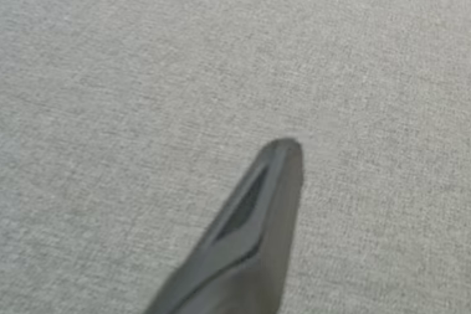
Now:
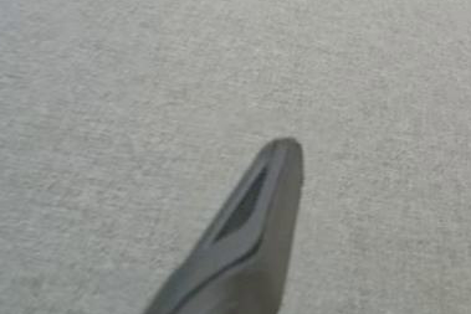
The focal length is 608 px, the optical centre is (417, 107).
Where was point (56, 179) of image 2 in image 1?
[191, 199]
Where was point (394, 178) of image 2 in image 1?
out of view
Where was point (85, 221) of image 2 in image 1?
hidden
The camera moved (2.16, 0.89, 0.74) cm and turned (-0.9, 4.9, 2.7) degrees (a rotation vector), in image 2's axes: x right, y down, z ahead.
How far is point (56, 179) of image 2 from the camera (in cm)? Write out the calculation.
Same point in image 1: (191, 199)
Lens distortion: small
With the camera's turn undone = (191, 199) rotated by (0.9, -4.9, -2.7) degrees = (135, 205)
Shift in x = 135 - 56 = 79 px
Pixels from centre = 135 - 417 = -282 px
Depth = (focal length * move right - pixels from centre * move ahead) / shift = (608 * 2.16 - (-282) * 0.74) / 79 = (1313.28 - (-208.68)) / 79 = 1521.96 / 79 = 19.3 cm
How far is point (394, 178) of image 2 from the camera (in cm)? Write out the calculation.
Same point in image 1: out of view, so can't triangulate
Estimated depth ~ 22.5 cm
